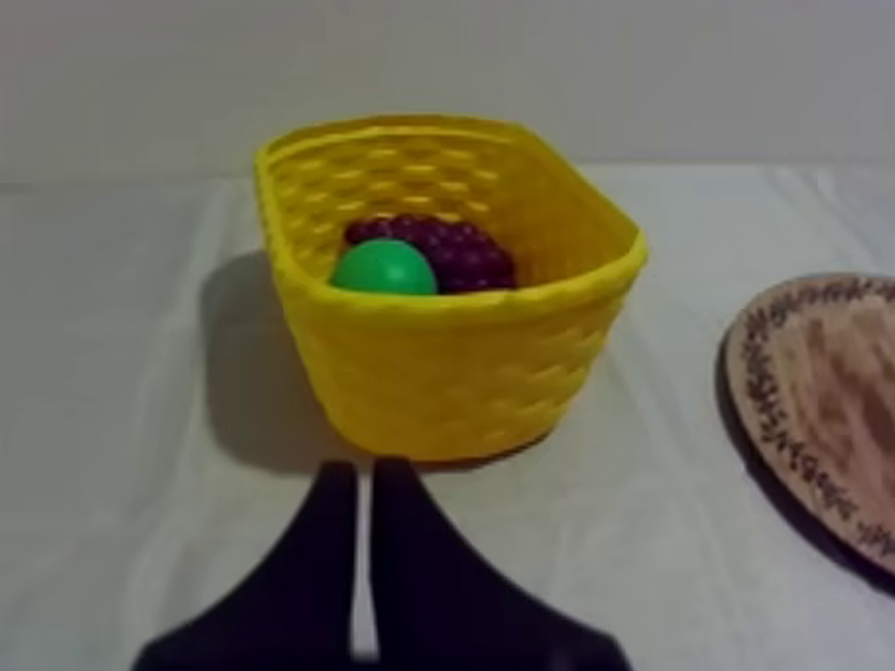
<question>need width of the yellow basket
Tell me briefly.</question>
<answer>The estimated width of the yellow basket is 17.7 centimetres.</answer>
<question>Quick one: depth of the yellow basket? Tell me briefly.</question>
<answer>From the lens, the yellow basket is about 35.7 centimetres away.</answer>
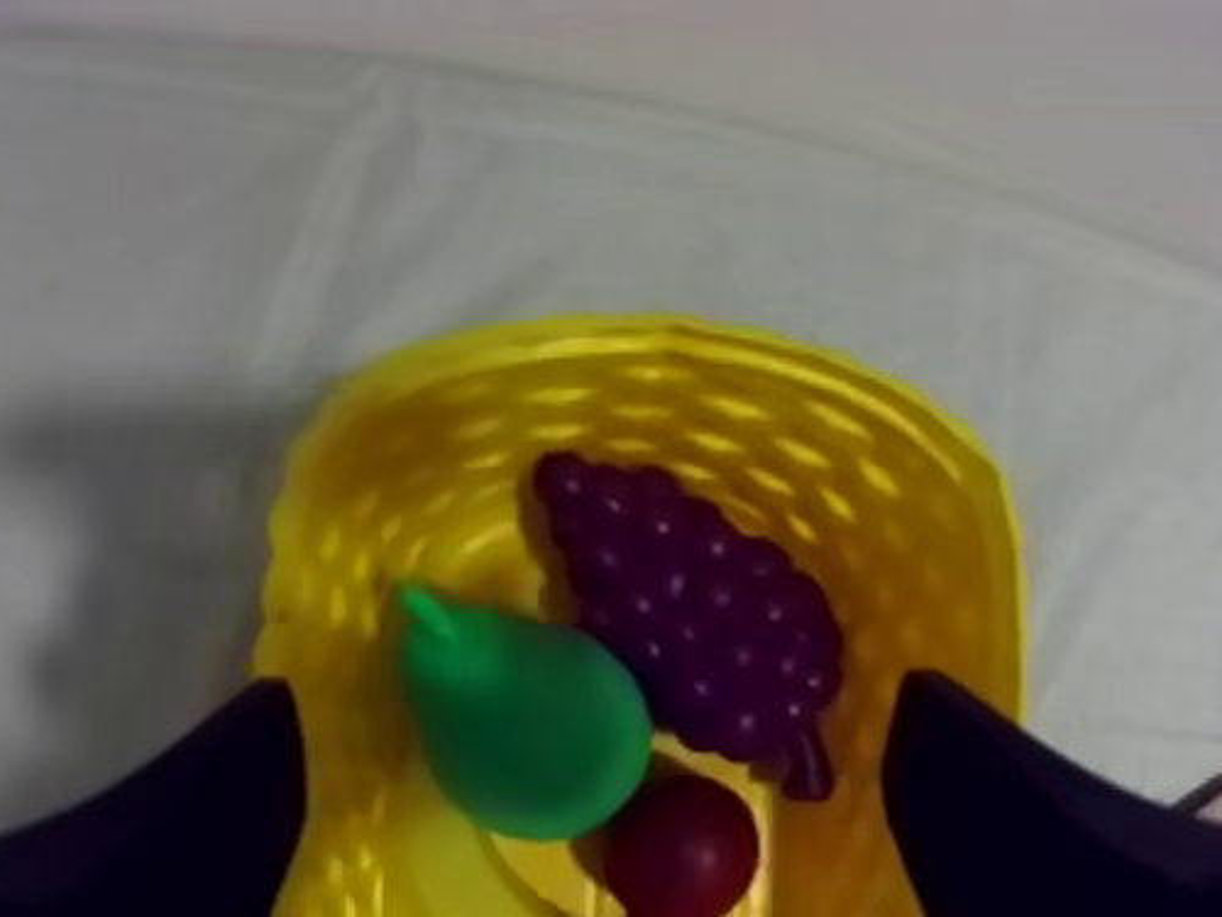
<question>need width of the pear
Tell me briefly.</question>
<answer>The estimated width of the pear is 7.4 centimetres.</answer>
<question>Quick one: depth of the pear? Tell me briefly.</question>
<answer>From the lens, the pear is about 26.3 centimetres away.</answer>
